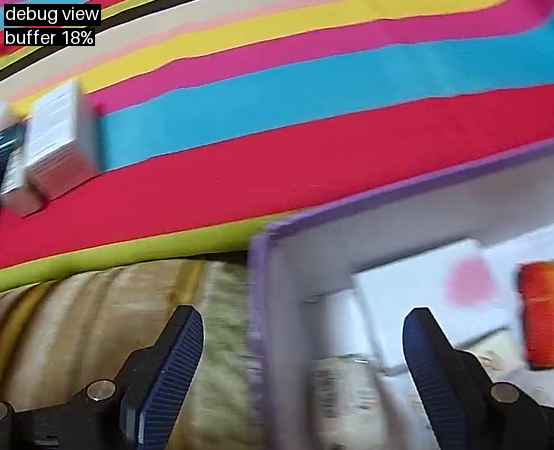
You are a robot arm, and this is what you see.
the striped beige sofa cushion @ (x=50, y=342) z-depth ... 14.5 cm.
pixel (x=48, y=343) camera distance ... 14.5 cm.
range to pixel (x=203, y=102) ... 26.0 cm.
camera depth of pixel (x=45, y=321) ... 15.6 cm.
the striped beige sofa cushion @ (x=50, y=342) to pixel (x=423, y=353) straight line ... 14.6 cm.
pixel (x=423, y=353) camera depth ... 9.4 cm.
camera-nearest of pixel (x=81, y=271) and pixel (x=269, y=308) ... Pixel (x=269, y=308).
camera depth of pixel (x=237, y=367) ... 16.2 cm.
